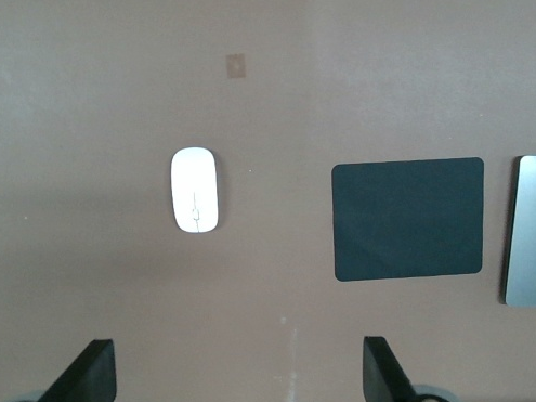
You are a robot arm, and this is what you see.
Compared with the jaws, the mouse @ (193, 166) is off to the left.
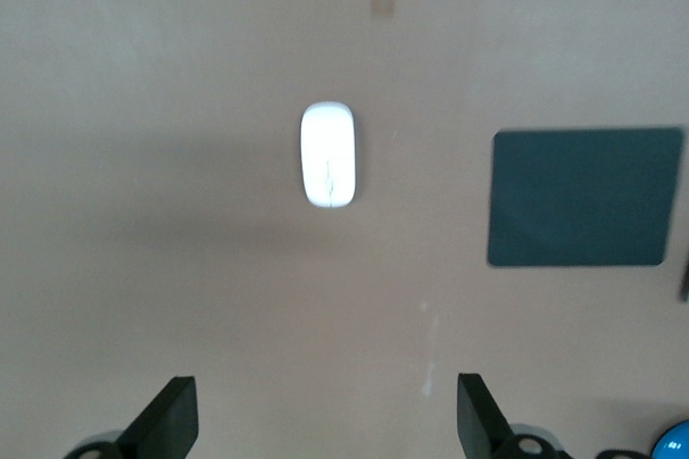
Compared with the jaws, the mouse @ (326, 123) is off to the left.
